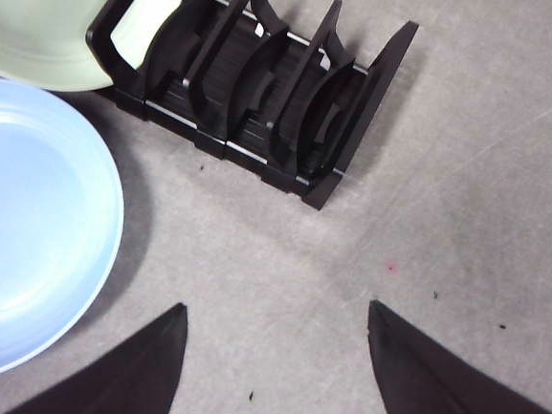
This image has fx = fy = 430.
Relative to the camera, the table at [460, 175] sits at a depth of 33.9 centimeters.
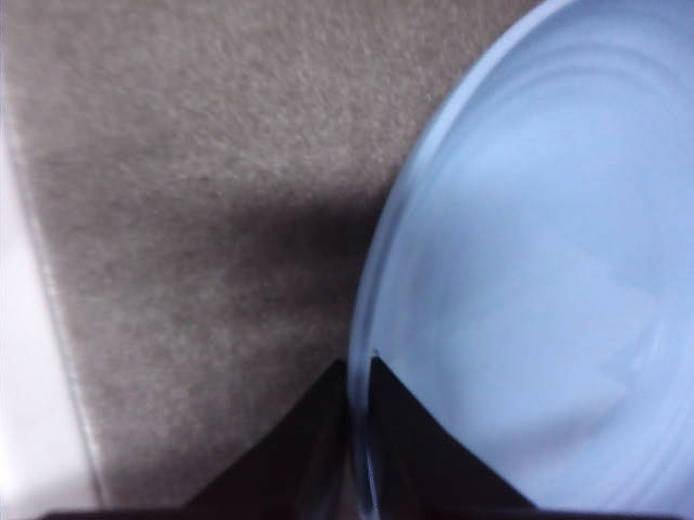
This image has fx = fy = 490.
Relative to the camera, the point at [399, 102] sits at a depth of 13.7 centimeters.
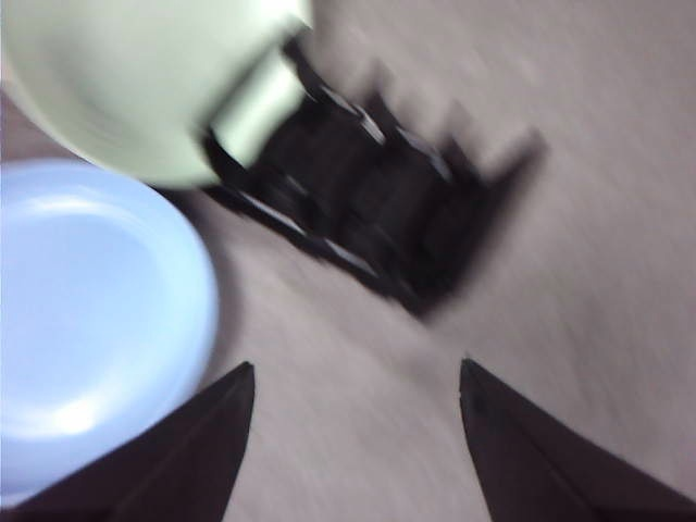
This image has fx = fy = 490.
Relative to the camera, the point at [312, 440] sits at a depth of 30.0 centimeters.
